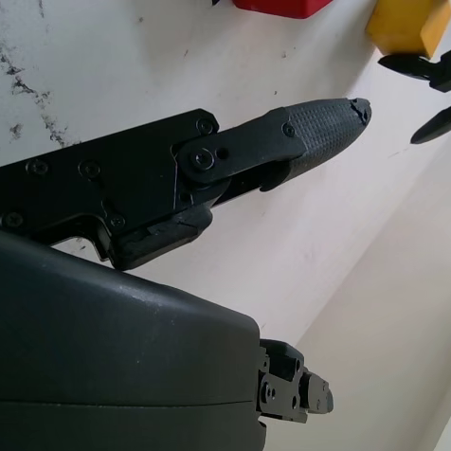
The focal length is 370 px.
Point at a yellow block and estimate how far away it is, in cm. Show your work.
Location: (403, 26)
Edges: (367, 28), (445, 28)
Size in the image = 445 − 367 = 78 px
Actual size ≈ 6.9 cm
Depth = focal length × actual size ÷ size in the image = 370 × 6.9 ÷ 78 = 32.7 cm
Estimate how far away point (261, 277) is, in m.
0.393
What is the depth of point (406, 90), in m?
0.477
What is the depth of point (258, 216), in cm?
32.8
